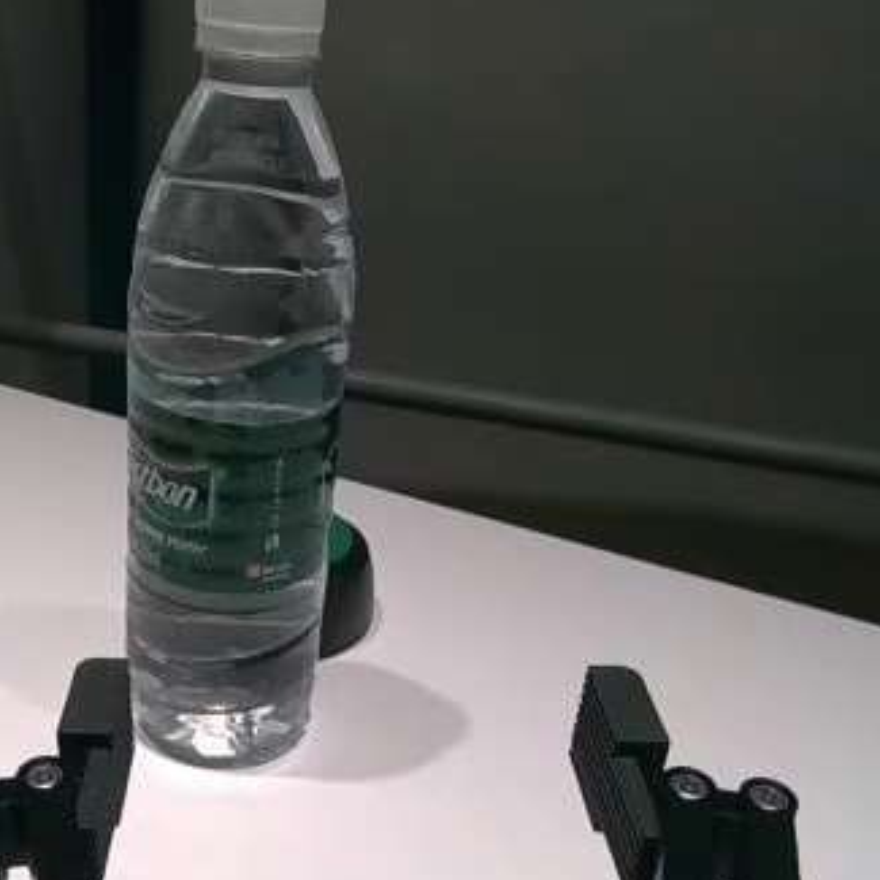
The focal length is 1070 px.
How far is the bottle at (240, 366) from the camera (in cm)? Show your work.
Physical size ≈ 5.9 cm
Edge pixels: (128, 355), (341, 377)
Size in the image = √((341 - 128)² + (377 - 355)²) = 214 px
Depth = focal length · physical size / size in the image = 1070 · 5.9 / 214 = 29.5 cm
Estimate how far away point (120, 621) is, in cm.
41.3
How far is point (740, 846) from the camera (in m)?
0.14
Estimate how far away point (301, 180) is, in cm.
26.9
